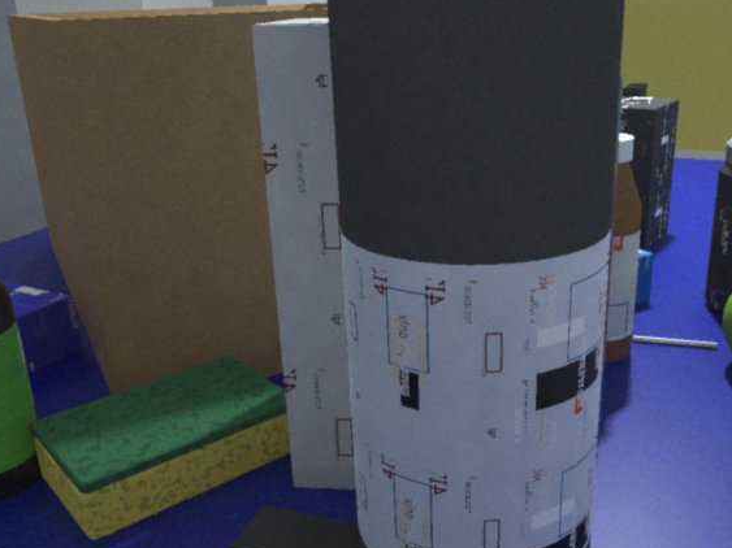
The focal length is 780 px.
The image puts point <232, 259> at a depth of 47 cm.
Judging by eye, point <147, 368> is 46 cm from the camera.
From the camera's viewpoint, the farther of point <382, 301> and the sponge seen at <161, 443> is the sponge seen at <161, 443>.
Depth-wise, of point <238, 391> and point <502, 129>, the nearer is point <502, 129>.
